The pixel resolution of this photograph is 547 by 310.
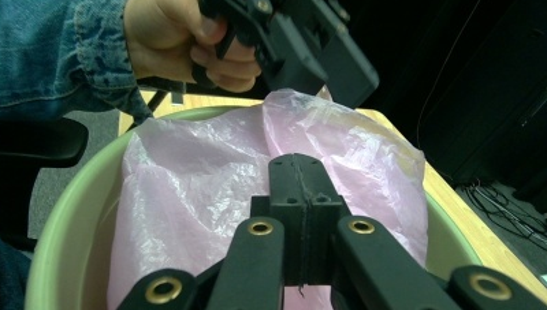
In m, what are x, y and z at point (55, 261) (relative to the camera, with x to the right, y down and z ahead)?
(-0.085, 0.042, 0.114)

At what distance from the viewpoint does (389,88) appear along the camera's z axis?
63.67 inches

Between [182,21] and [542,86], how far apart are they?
1.65 metres

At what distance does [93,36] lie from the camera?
0.23m

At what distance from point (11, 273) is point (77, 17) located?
0.24 metres

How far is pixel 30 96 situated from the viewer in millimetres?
254

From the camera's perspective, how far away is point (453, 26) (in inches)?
54.11

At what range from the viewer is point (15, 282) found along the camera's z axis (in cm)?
26.5

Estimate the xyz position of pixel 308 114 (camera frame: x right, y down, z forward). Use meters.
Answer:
(0.018, -0.021, 0.154)

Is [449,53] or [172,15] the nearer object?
[172,15]

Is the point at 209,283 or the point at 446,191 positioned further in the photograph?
the point at 446,191

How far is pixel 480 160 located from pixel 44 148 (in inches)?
74.04

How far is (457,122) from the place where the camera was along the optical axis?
1517 millimetres

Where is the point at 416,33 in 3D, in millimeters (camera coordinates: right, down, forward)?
(700, -596, 1461)

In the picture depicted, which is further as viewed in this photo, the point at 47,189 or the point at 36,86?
the point at 47,189

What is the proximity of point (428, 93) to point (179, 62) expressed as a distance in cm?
158.5

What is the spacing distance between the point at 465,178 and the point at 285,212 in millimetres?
1980

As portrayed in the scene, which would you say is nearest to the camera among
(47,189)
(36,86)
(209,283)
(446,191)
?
(209,283)

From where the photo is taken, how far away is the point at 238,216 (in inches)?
4.63

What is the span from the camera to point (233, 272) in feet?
0.19

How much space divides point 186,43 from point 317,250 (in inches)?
7.93

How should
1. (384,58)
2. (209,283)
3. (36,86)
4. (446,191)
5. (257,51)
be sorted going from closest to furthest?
(209,283), (257,51), (36,86), (446,191), (384,58)

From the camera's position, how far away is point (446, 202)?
54.9 centimetres
